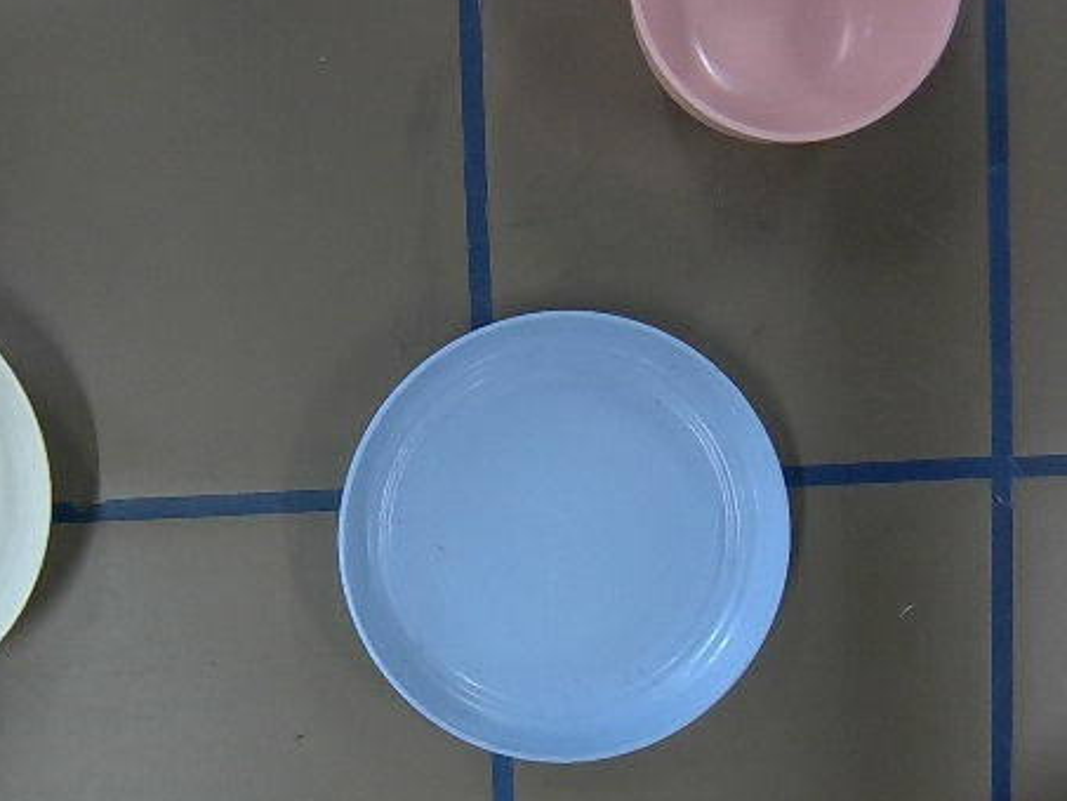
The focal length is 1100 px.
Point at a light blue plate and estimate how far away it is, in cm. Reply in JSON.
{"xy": [564, 538], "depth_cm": 50.2}
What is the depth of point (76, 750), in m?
0.509
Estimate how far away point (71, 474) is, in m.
0.498
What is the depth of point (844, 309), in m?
0.502
